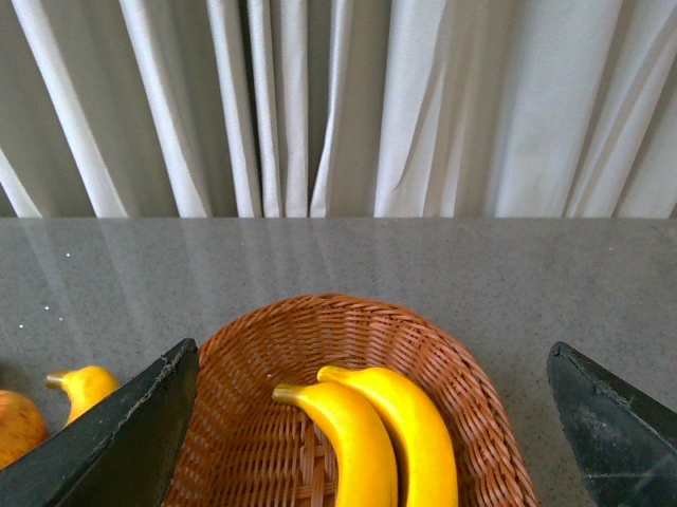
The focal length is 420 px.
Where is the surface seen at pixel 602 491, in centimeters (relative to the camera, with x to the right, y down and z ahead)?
(5.2, 4.6, 8.2)

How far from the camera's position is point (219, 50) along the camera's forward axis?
53.6 cm

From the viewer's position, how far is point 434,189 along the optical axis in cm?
63.1

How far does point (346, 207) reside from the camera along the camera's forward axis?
26.53 inches

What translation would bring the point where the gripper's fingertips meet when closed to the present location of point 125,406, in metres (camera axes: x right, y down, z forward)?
(-0.045, 0.003, -0.027)

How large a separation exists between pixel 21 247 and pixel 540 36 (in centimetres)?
75.2

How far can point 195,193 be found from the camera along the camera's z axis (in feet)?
2.159

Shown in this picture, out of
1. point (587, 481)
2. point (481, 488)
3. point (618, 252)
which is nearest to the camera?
point (587, 481)

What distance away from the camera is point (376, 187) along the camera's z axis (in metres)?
0.652

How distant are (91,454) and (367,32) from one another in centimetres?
56.2

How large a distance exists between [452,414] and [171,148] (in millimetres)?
526

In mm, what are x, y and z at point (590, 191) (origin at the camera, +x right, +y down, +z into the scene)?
(372, -99, 616)

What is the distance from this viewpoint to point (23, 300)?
1.648 feet

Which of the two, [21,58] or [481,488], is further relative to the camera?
[21,58]

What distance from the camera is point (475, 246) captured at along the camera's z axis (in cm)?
58.7

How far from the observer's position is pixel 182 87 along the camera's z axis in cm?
58.4

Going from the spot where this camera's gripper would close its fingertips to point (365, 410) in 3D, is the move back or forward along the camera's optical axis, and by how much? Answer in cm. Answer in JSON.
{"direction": "forward", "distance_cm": 20.6}

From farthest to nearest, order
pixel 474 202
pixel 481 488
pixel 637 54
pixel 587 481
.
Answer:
1. pixel 474 202
2. pixel 637 54
3. pixel 481 488
4. pixel 587 481

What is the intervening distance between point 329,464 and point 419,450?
0.074 meters

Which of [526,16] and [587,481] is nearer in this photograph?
[587,481]

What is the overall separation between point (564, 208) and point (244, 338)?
1.736 feet

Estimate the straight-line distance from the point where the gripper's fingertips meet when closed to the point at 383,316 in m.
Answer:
0.279

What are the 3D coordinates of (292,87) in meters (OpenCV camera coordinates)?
(-0.061, -0.227, 0.554)

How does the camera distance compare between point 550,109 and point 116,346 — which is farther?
point 550,109

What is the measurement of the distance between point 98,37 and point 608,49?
2.129ft

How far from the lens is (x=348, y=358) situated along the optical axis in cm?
39.2

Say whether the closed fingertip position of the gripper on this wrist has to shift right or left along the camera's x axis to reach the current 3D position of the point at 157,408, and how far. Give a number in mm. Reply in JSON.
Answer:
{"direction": "left", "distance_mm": 42}
